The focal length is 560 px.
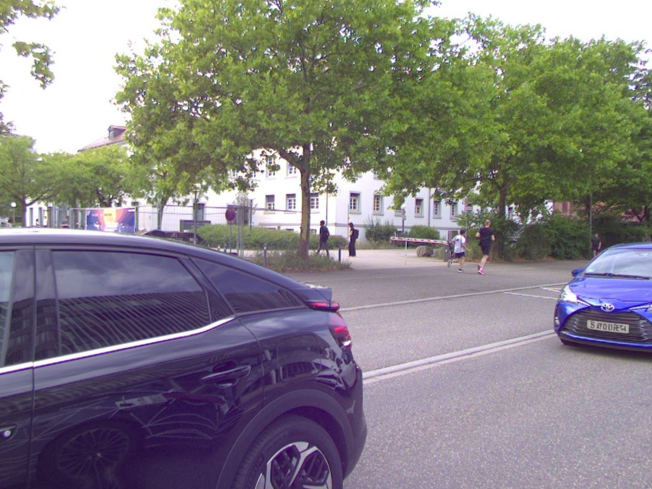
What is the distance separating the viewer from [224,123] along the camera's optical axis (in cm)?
1453

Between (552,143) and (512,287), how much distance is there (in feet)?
39.8

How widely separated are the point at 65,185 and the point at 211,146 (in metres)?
19.1

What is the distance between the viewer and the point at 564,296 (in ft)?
28.0

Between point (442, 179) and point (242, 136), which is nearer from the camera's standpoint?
point (242, 136)

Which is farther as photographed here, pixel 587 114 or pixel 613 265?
pixel 587 114

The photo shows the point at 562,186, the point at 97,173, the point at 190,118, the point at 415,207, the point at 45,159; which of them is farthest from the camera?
the point at 415,207

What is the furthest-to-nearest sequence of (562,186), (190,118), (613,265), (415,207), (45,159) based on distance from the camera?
(415,207) > (45,159) > (562,186) > (190,118) > (613,265)

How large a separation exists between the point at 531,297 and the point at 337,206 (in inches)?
1120

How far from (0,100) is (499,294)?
40.8 feet

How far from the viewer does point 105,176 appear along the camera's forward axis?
1239 inches

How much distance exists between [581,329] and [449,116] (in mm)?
9271

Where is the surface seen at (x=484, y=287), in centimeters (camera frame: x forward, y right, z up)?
(1575, 416, -110)

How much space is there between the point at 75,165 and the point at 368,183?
23.0 metres

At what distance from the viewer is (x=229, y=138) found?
606 inches

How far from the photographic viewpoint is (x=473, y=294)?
14463 mm

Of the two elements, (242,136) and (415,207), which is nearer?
(242,136)

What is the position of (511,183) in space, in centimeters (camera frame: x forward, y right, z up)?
(3443, 1065, 343)

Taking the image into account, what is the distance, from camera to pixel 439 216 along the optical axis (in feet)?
173

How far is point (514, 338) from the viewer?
29.5ft

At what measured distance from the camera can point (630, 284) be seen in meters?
8.10

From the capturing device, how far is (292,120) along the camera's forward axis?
47.4ft

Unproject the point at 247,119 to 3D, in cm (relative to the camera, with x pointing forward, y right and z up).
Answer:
(1521, -219, 331)
